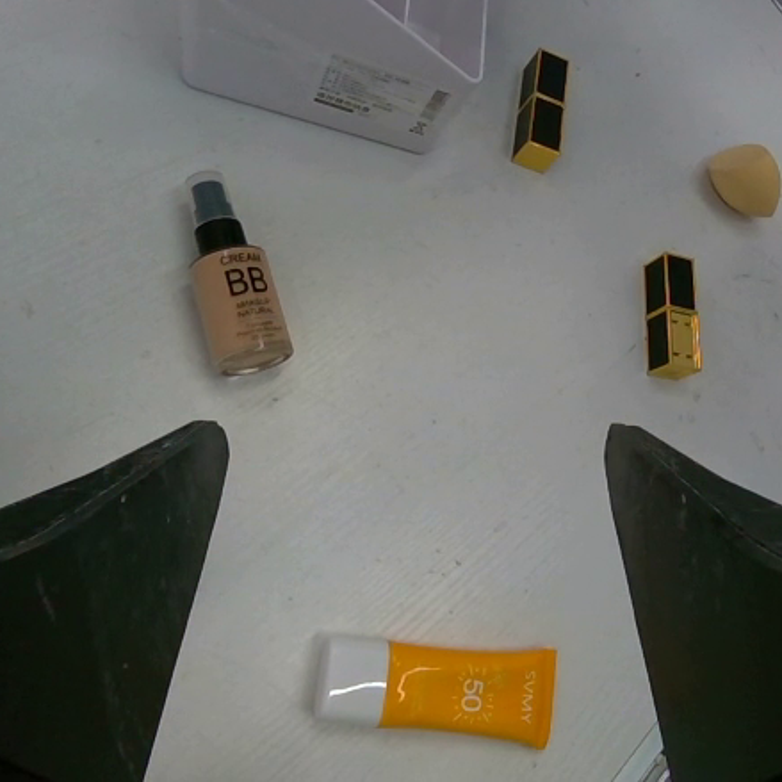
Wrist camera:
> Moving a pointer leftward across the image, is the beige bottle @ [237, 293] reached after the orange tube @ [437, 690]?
yes
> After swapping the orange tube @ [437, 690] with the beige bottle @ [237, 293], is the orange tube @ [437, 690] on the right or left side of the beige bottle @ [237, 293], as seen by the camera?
left
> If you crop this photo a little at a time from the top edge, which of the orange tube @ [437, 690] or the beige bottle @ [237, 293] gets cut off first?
the beige bottle
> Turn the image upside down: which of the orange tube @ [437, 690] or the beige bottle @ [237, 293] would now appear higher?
the orange tube
